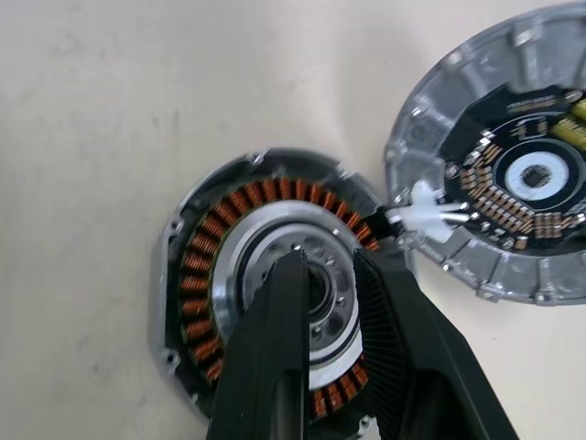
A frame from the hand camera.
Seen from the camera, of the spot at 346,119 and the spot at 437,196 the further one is the spot at 346,119.
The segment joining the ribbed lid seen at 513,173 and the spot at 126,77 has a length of 13.9 cm.
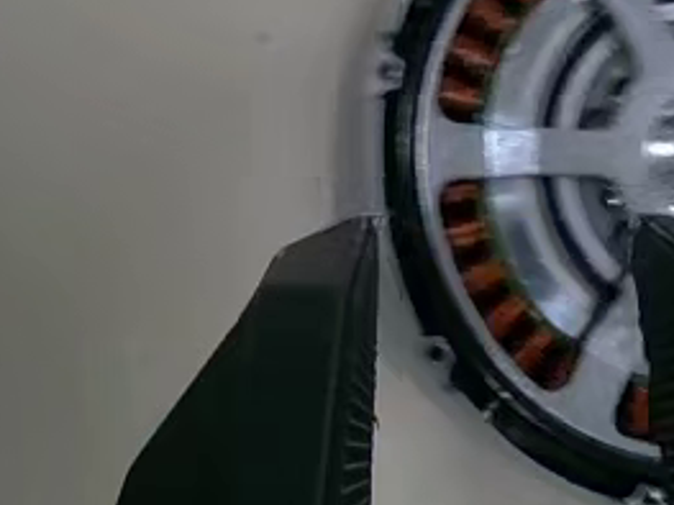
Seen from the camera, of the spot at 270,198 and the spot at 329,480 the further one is the spot at 270,198.
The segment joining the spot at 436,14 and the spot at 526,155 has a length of 2.4 cm.
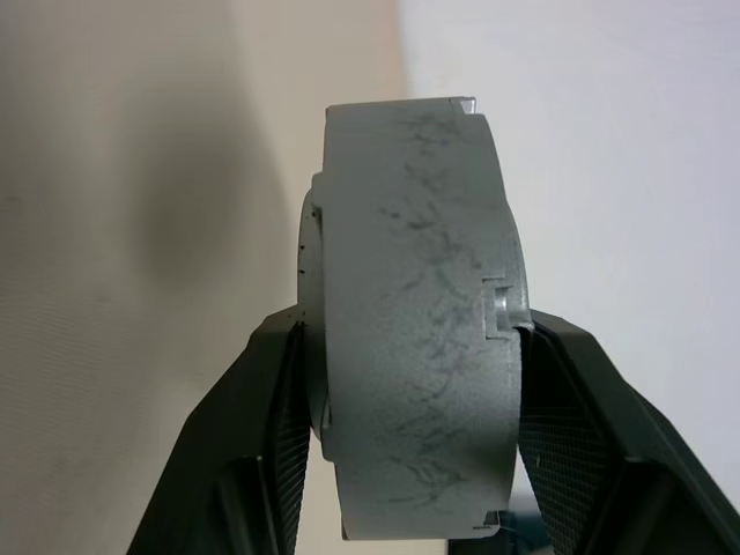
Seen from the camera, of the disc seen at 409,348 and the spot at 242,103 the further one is the spot at 242,103.
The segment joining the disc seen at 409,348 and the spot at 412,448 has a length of 1.7 cm.
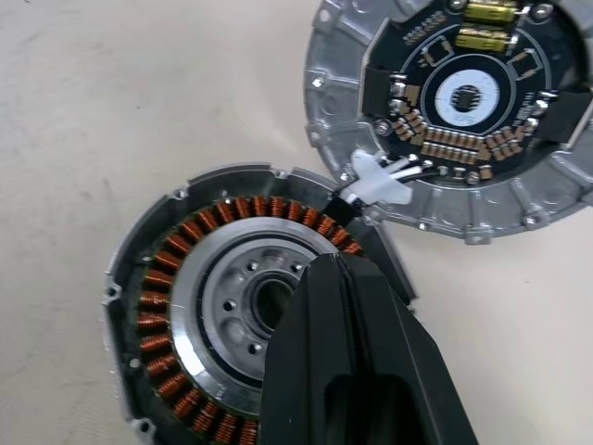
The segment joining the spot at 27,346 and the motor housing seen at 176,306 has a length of 4.9 cm.
